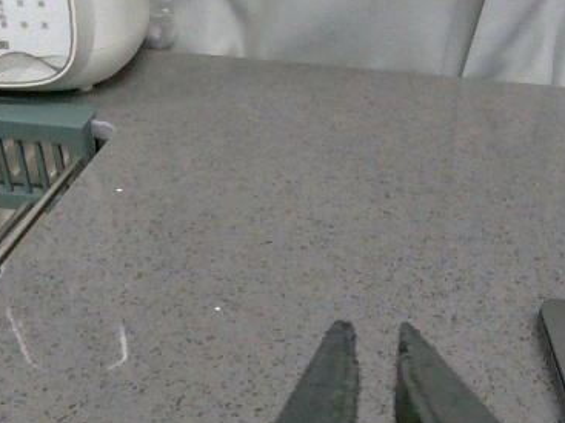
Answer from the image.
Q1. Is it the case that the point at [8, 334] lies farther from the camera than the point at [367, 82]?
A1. No.

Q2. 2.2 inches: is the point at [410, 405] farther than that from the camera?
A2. Yes.

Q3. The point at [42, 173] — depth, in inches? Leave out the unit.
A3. 21.8

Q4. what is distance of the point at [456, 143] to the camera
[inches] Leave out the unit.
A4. 20.2

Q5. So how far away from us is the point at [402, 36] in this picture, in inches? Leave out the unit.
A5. 24.9

